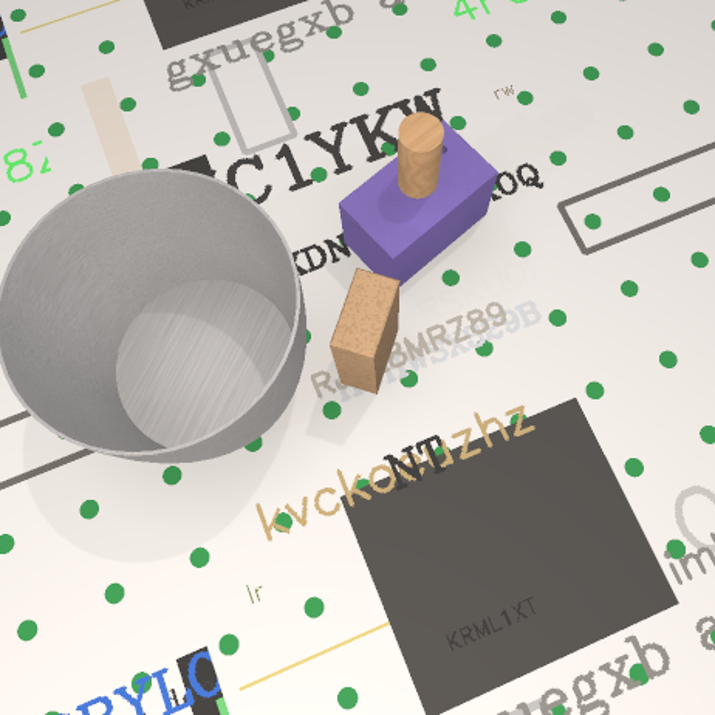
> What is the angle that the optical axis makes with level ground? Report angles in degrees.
74 deg
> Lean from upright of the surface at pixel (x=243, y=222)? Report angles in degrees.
4 deg
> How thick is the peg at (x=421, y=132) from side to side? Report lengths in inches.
0.8 in
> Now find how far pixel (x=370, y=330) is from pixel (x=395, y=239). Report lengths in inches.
2.4 in
